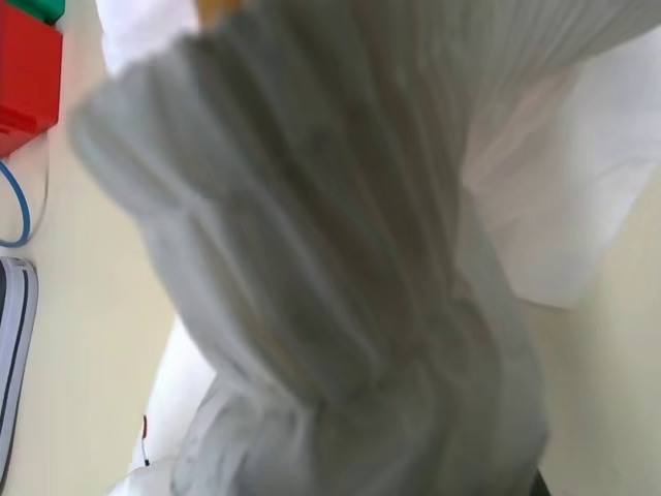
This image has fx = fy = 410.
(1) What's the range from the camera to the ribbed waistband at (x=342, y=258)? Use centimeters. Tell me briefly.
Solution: The ribbed waistband at (x=342, y=258) is at a depth of 9.0 cm.
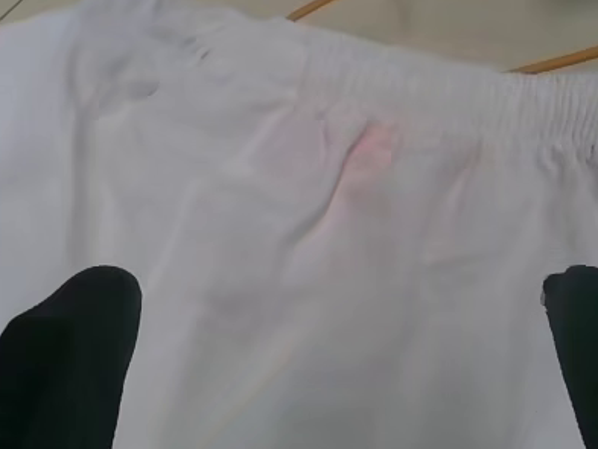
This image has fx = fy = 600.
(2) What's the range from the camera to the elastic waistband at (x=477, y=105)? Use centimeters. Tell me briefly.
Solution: The elastic waistband at (x=477, y=105) is at a depth of 25.2 cm.
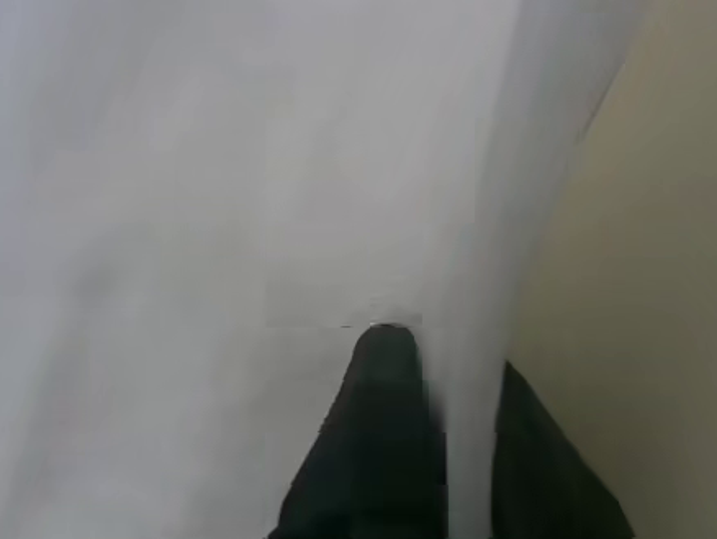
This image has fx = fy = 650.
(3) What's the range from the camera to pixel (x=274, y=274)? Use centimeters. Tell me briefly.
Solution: Pixel (x=274, y=274) is at a depth of 10.8 cm.
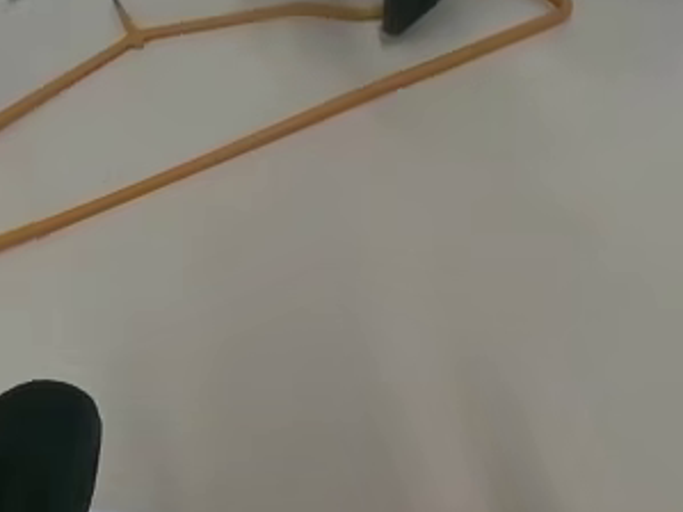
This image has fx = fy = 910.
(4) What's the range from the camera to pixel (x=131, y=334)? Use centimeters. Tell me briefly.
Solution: Pixel (x=131, y=334) is at a depth of 25.3 cm.
